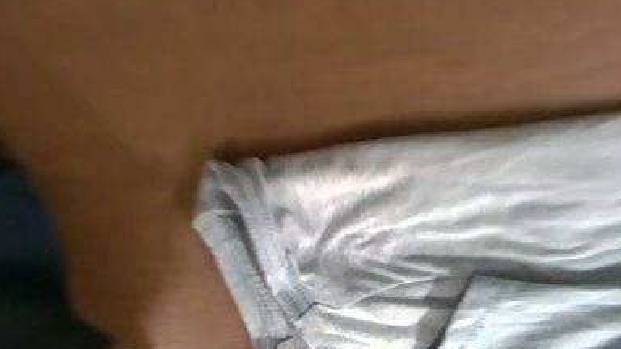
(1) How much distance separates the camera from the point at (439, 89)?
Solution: 0.26 m.
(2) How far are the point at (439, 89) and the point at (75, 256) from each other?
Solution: 0.21 m.
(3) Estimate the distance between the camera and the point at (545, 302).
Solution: 0.27 m.
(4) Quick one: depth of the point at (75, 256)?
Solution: 0.28 m.
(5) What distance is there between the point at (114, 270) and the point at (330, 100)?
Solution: 0.15 m.
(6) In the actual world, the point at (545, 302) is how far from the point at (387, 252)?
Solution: 0.09 m.
